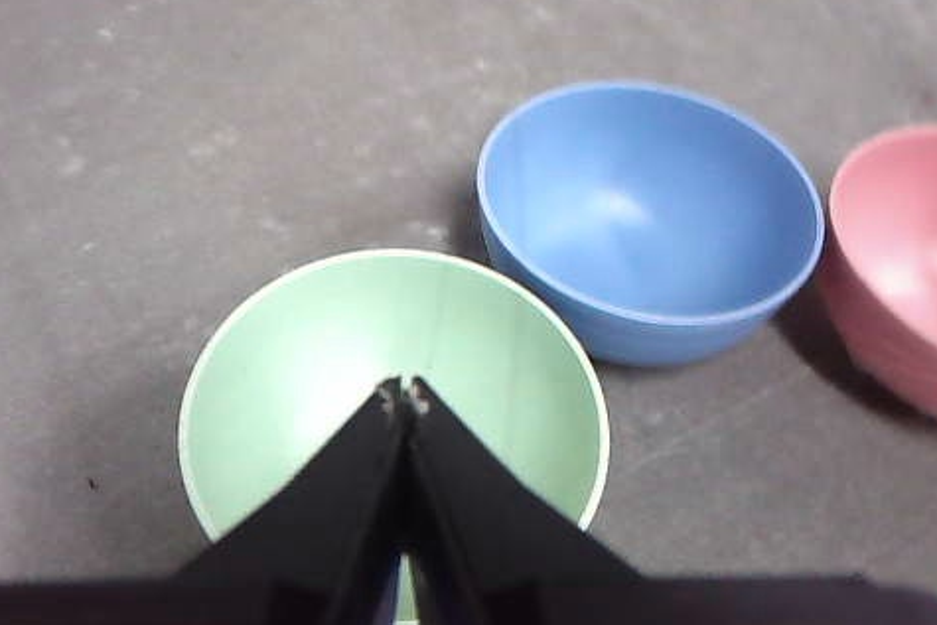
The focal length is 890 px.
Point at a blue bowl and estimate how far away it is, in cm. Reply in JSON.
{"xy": [649, 221], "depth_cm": 45.9}
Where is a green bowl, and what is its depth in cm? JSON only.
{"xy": [330, 353], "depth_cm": 37.7}
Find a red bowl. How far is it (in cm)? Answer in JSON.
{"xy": [936, 269], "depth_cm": 45.5}
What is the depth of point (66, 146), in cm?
50.7
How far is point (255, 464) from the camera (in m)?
0.347
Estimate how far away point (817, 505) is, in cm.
37.4
